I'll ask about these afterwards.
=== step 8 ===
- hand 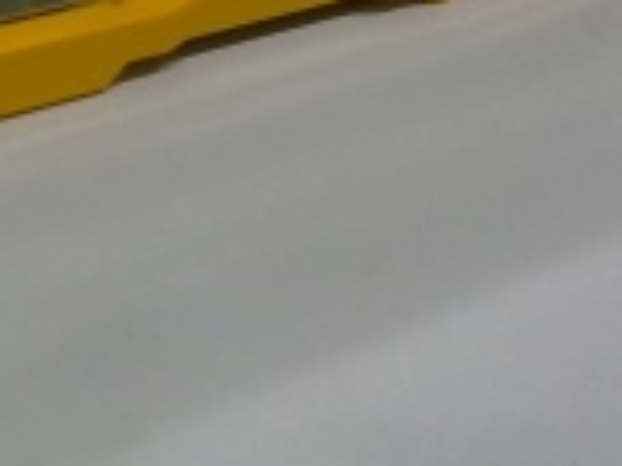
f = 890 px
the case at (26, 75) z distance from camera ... 263 mm
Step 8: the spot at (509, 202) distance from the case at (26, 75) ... 149 mm
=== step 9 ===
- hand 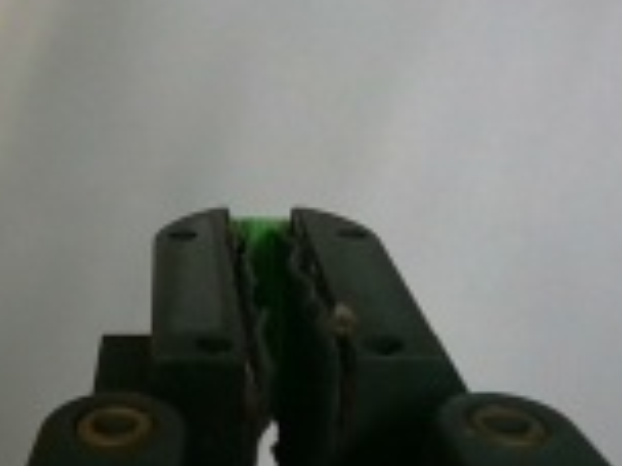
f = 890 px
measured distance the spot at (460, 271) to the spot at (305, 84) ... 67 mm
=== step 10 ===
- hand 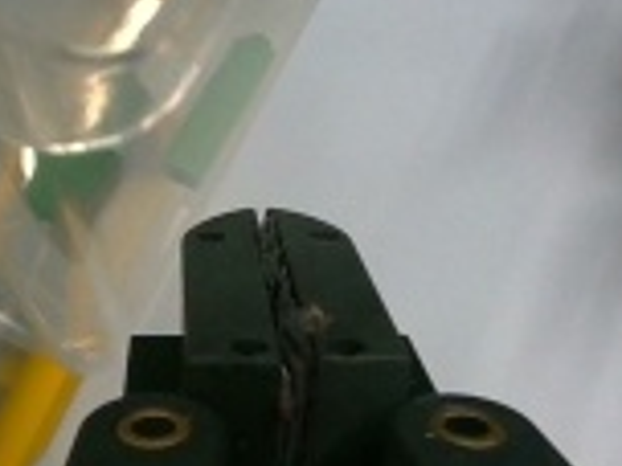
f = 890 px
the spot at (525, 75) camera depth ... 397 mm
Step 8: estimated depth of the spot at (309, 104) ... 294 mm
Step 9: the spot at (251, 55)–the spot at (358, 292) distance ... 175 mm
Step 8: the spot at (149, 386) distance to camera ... 198 mm
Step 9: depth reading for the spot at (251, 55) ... 253 mm
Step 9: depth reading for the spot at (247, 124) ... 250 mm
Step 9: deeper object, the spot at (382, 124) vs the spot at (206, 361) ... The spot at (382, 124)
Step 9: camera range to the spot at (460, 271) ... 248 mm
